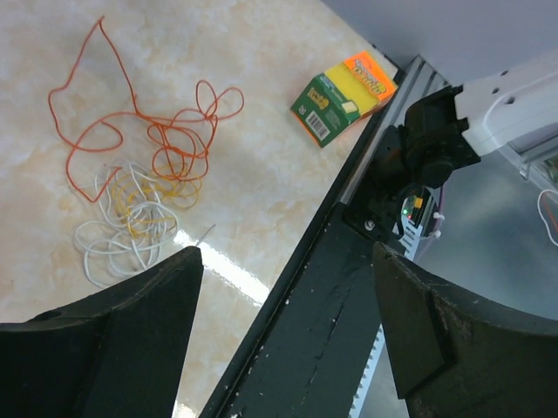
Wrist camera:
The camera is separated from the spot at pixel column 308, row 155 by 44.7 centimeters.
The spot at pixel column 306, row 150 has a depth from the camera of 44.9 centimeters.
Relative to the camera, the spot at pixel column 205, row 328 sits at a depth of 32.1 centimeters.
